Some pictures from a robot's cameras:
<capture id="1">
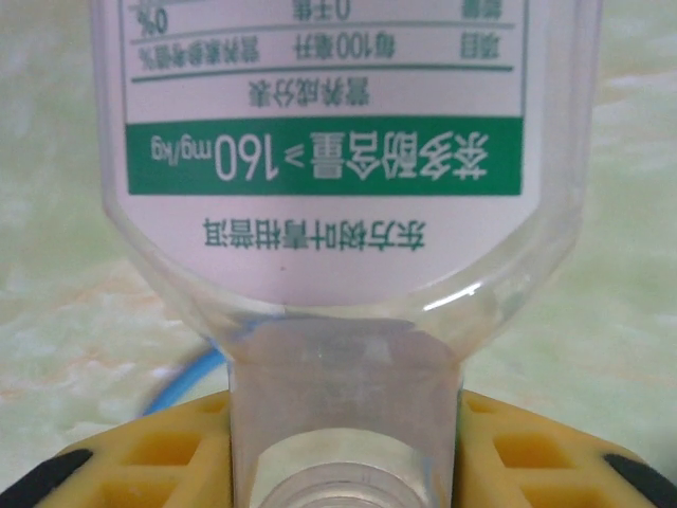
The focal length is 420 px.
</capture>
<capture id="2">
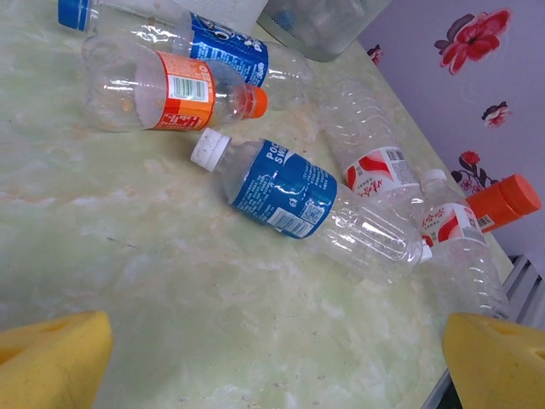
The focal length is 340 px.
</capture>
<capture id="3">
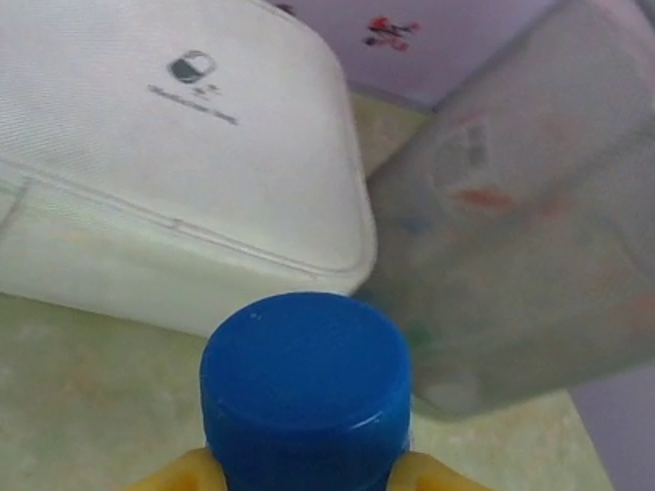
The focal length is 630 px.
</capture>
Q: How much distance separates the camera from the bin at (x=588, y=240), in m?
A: roughly 0.367 m
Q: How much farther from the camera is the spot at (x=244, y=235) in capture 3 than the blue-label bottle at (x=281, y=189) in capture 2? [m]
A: 0.076 m
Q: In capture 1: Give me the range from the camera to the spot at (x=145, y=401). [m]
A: roughly 0.194 m
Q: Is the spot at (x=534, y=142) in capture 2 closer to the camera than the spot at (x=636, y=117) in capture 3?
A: no
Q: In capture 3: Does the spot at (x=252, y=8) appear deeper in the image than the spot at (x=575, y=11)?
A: yes
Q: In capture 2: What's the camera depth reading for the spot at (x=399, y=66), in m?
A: roughly 0.679 m
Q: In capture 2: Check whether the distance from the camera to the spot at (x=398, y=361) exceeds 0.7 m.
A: no
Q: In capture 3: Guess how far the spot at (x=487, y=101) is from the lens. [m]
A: roughly 0.394 m
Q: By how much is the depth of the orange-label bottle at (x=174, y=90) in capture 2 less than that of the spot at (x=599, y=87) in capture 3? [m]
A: 0.101 m
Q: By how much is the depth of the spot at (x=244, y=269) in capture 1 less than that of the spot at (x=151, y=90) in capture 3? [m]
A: 0.275 m
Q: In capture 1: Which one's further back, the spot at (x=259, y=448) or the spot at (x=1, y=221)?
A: the spot at (x=1, y=221)
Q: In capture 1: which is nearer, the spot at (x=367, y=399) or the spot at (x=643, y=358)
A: the spot at (x=367, y=399)
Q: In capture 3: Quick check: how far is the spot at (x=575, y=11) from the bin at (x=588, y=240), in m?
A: roughly 0.127 m
